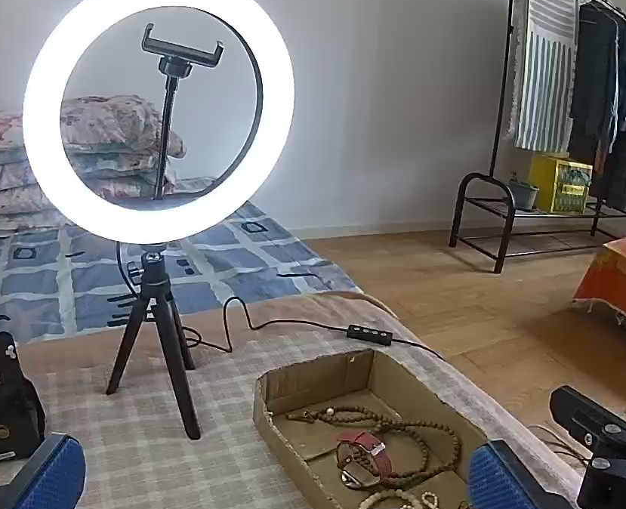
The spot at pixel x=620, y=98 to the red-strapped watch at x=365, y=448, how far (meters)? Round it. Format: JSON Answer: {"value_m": 2.32}
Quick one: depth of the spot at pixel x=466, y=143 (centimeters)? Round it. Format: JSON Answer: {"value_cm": 229}
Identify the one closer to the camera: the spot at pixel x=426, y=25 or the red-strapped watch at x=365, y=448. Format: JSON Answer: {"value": "red-strapped watch at x=365, y=448"}
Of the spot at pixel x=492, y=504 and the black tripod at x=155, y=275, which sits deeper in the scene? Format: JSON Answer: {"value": "black tripod at x=155, y=275"}
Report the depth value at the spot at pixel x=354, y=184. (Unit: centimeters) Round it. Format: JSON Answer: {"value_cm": 209}
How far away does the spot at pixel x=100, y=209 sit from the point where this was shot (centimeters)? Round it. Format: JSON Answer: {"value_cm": 38}
